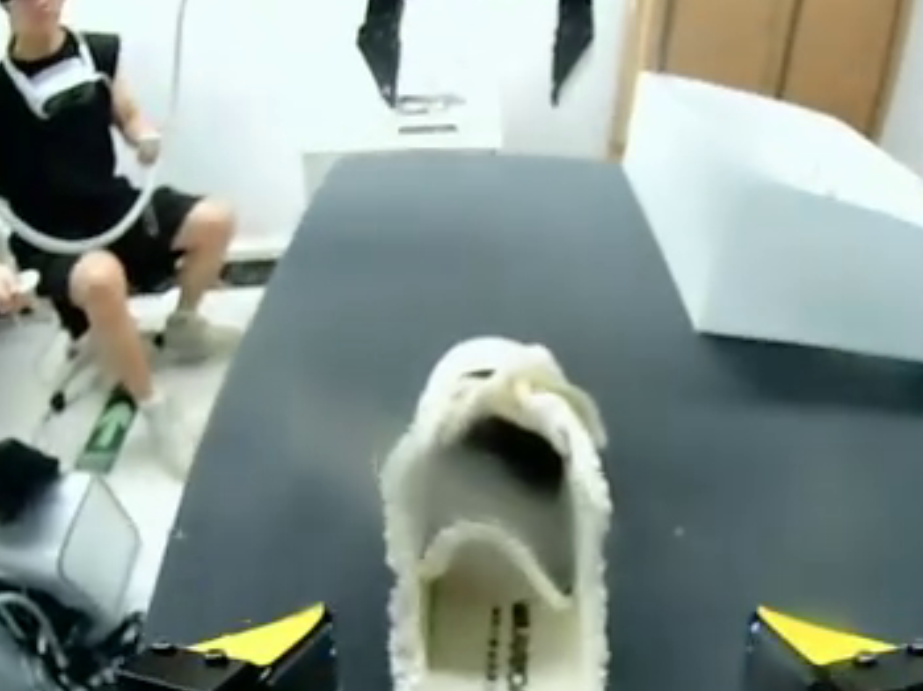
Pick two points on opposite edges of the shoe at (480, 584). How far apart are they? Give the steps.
Physical span: about 7.7 cm
Endpoints: (394, 584), (607, 584)
Apparent span = 607 - 394 = 213 px
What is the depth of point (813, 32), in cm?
110.1
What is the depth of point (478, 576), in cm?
25.2
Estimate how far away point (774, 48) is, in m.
1.142
